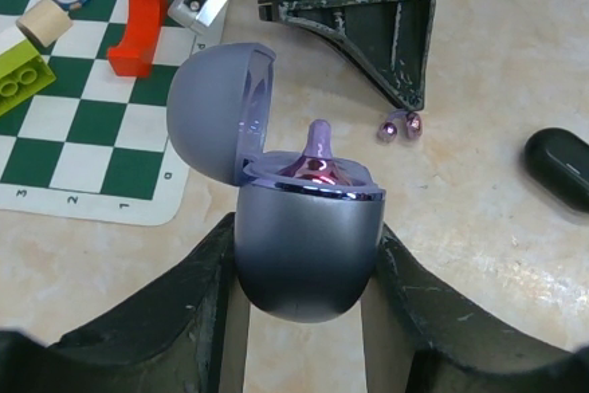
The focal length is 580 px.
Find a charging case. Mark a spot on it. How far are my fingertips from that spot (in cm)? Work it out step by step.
Where the fingertips would meet: pixel (303, 233), depth ≈ 14.9 cm
Charging case: pixel (311, 197), depth ≈ 9.7 cm
Ahead = object depth − fingertip depth = 9.7 − 14.9 = -5.2 cm
Right of the fingertips ≈ 0.1 cm
Down from the fingertips ≈ -1.3 cm
Distance = √(ahead² + right² + down²) = √((-5.2)² + 0.1² + (-1.3)²) = 5.4 cm
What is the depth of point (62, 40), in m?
0.458
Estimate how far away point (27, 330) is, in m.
0.353
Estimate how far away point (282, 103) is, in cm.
42.2
